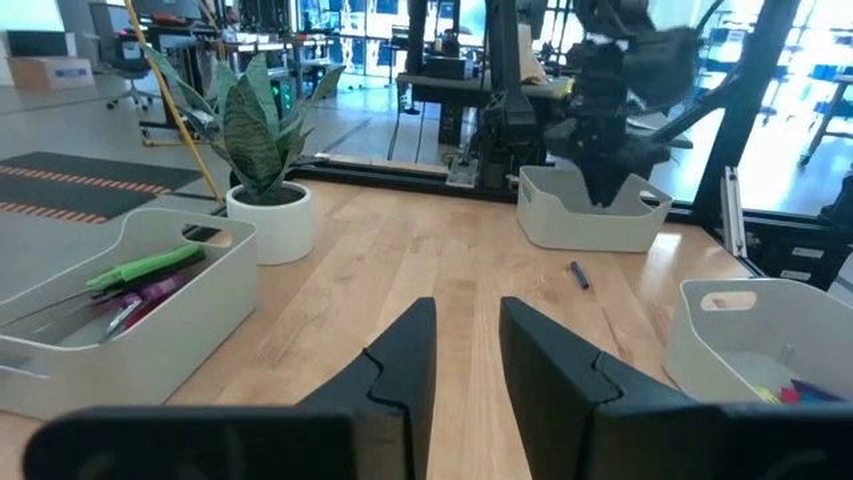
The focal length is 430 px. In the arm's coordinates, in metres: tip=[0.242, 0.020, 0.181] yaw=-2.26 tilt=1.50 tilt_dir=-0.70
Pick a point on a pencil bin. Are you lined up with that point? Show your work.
Pencil bin: at (67, 372)
Going straight down, the gripper lands: below the image
Gap right in the image ≈ -0.219 m
Gap up in the image ≈ 0.111 m
Image right, in the arm's axes = (cos(yaw), sin(yaw)) = (cos(-2.26), sin(-2.26)) = (-0.636, -0.772)
Image up, in the arm's axes = (-sin(yaw), cos(yaw)) = (0.772, -0.636)
Move = gap right × image right + gap up × image up = -0.219 × (-0.636, -0.772) + 0.111 × (0.772, -0.636) = (0.225, 0.098) m
Goal = tip + move = (0.242, 0.020) + (0.225, 0.098) = (0.467, 0.118) m
Length of the move = √(0.225² + 0.098²) = 0.245 m
Lined up (within 0.02 m)? 0.245 ≥ 0.02, so no
